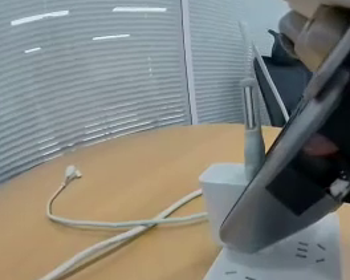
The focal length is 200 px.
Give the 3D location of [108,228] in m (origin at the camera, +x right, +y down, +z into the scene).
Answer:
(-0.082, 0.097, 0.223)

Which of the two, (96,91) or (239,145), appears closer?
(239,145)

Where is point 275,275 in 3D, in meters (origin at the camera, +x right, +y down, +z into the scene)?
(0.061, 0.087, 0.098)

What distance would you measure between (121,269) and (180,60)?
895 millimetres

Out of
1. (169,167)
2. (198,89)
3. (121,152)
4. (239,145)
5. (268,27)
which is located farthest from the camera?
(268,27)

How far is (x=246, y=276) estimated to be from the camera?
104 mm

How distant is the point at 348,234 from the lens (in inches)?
4.98

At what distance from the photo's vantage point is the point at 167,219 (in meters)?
0.205

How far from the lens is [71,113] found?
2.478ft

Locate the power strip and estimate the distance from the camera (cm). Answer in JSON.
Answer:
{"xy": [284, 259], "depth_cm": 10.7}

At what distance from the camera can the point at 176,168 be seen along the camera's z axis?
0.365m

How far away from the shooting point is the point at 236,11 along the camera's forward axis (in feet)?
3.285

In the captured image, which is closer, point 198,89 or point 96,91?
point 96,91

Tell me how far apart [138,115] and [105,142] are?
0.616 ft

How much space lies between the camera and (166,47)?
881 mm

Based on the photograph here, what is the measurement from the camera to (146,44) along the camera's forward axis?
842mm

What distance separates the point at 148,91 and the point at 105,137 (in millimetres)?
246

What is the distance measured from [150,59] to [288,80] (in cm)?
69.3

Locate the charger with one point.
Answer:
[222,183]
